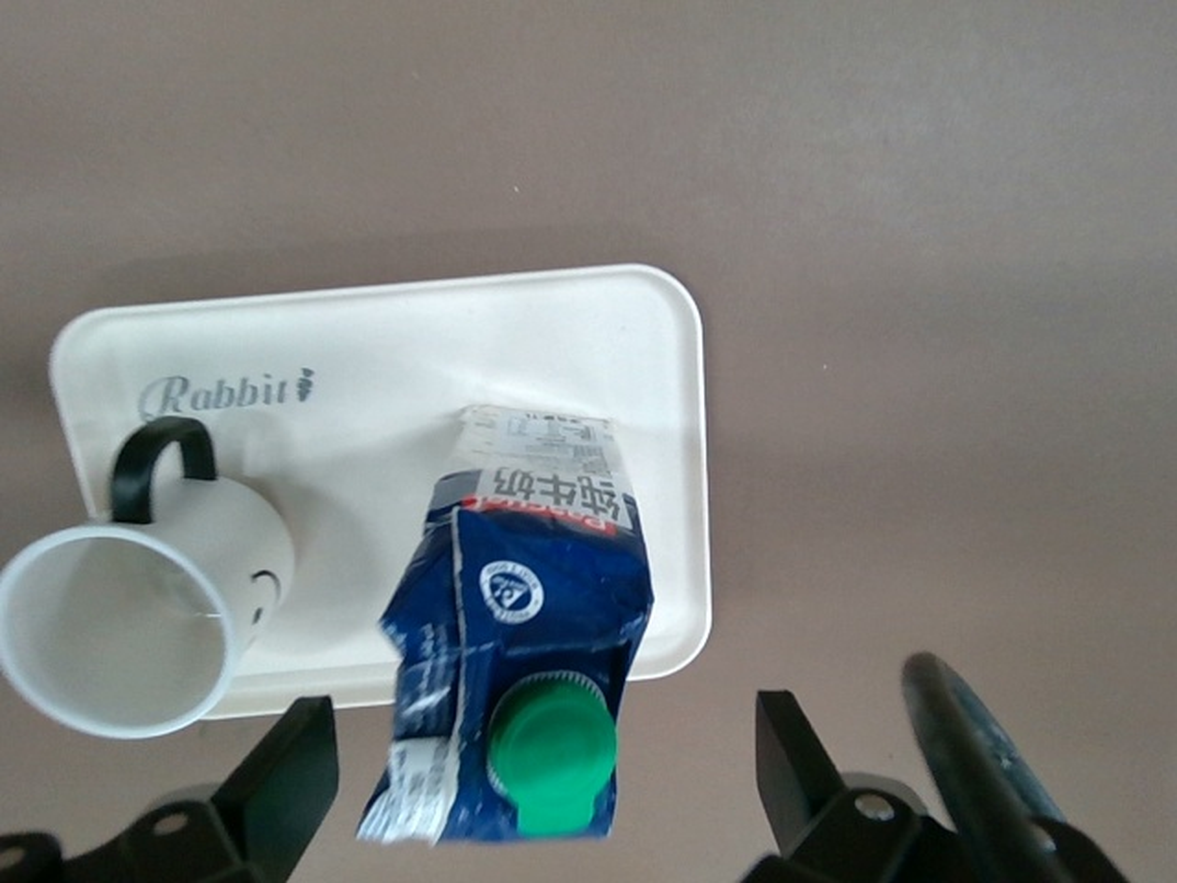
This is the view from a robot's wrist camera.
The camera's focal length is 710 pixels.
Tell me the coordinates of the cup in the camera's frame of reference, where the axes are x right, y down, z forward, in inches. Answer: (-8.6, 3.2, 13.2)
